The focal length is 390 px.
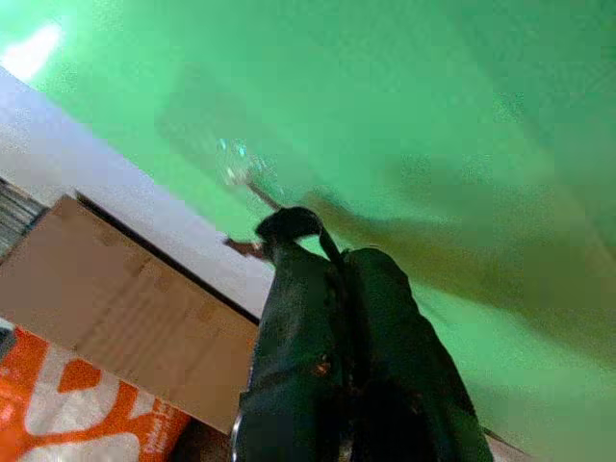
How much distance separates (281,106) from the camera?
7.6cm

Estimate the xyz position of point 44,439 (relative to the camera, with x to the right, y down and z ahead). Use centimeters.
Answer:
(-40.2, 32.4, 59.7)

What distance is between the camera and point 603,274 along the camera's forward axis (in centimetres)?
6.7

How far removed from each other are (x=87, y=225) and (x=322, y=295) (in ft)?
1.762

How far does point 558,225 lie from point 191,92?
3.16 inches

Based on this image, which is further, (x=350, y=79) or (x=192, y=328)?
(x=192, y=328)

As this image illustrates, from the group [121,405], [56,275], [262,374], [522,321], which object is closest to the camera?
[262,374]

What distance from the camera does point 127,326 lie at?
1.770ft

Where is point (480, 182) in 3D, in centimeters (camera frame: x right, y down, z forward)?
(2.9, -0.7, 6.5)

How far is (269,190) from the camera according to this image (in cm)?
11.7

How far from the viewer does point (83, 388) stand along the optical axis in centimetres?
61.7

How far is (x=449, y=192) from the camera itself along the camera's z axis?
0.232ft

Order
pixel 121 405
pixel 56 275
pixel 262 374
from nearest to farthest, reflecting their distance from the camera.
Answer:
pixel 262 374 → pixel 56 275 → pixel 121 405

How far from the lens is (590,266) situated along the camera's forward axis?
0.067 meters

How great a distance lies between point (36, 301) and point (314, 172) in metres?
0.547

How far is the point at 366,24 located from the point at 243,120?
0.043 meters

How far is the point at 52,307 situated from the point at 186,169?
1.570ft

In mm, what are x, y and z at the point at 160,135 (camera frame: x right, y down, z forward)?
(-49, -31, 129)

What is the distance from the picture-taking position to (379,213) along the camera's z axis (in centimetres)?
9.0

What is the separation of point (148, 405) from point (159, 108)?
69.2 cm

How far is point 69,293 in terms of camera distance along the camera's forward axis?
20.16 inches

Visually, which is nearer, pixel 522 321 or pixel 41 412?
pixel 522 321

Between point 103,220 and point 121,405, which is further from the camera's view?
point 121,405
